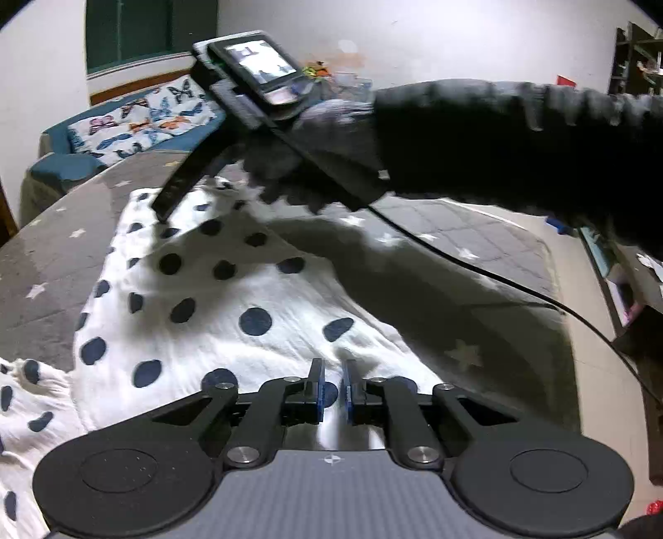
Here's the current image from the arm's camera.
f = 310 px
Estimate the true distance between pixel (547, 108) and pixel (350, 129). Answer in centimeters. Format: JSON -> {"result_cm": 14.2}
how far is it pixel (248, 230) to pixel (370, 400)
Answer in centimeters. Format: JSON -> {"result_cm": 20.1}
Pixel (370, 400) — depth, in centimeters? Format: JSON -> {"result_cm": 9.9}
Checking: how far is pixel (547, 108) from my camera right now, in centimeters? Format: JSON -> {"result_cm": 14.0}
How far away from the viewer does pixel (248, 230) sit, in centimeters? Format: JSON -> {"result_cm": 25.8}
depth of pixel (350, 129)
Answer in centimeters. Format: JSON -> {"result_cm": 19.6}
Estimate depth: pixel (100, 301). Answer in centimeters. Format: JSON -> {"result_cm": 19.0}
